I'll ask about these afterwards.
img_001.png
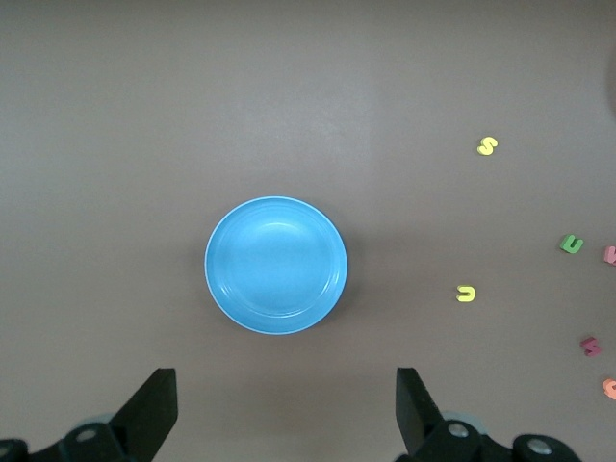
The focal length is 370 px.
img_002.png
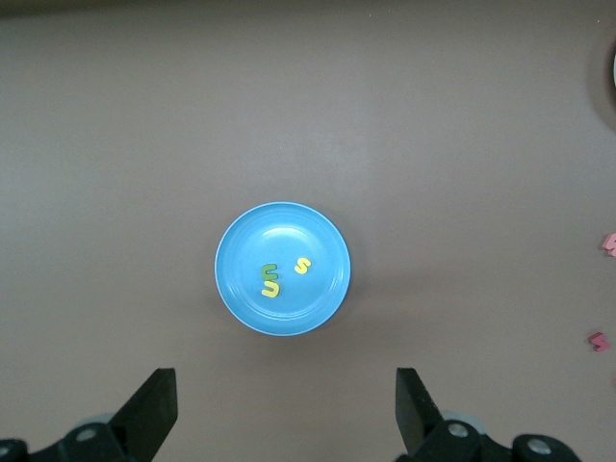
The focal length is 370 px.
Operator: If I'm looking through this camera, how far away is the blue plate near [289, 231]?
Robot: 56 centimetres
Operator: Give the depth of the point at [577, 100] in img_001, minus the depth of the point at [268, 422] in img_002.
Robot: -8 centimetres
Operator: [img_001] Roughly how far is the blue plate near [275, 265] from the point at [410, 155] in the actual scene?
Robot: 25 centimetres
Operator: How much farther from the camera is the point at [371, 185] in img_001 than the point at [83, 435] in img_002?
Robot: 43 centimetres
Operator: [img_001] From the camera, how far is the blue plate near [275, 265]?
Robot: 54 centimetres
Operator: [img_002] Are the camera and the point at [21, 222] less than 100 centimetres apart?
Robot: yep
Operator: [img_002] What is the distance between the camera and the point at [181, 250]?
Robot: 57 centimetres
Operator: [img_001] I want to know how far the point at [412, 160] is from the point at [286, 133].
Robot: 18 centimetres
